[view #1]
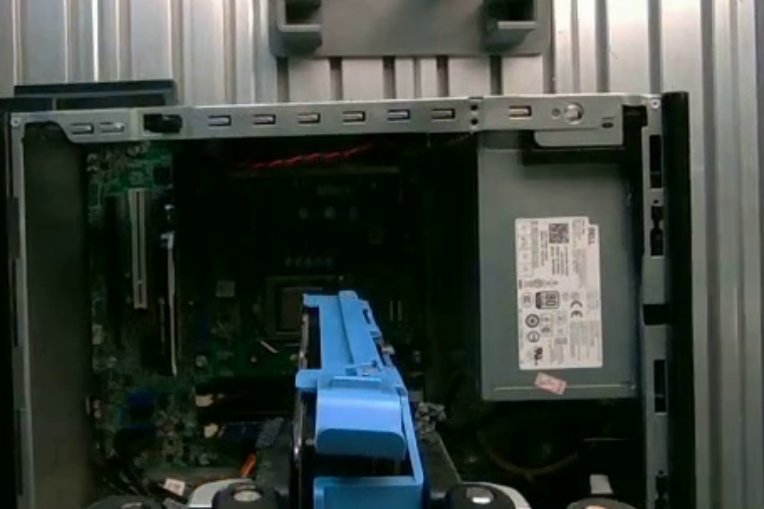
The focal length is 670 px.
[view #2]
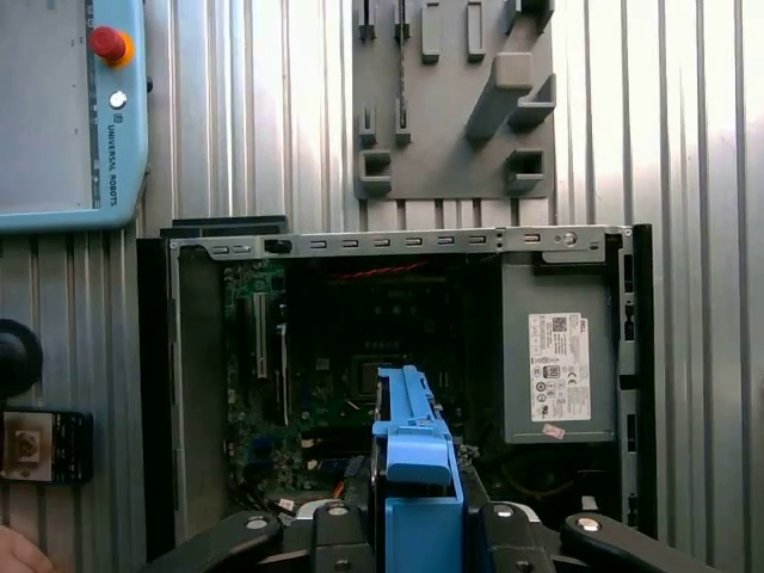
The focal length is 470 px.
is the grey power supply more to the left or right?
right
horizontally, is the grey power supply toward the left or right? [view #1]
right
